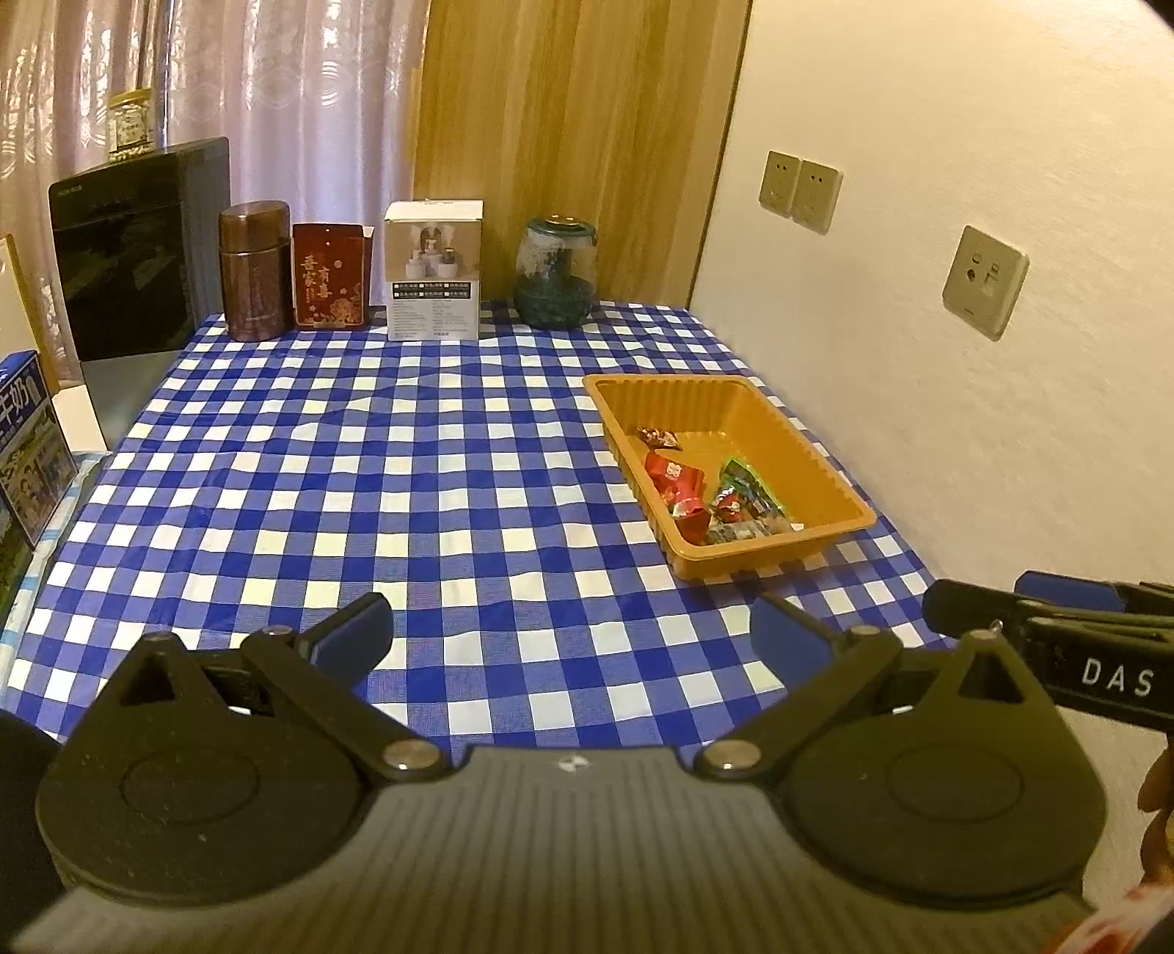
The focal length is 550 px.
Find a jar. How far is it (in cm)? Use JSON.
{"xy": [556, 253], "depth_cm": 75.9}
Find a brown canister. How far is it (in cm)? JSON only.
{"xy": [254, 230], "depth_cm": 62.0}
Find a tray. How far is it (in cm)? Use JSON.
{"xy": [719, 415], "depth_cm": 64.7}
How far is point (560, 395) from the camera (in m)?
0.682
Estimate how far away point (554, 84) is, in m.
0.690
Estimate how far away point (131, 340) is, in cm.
79.2
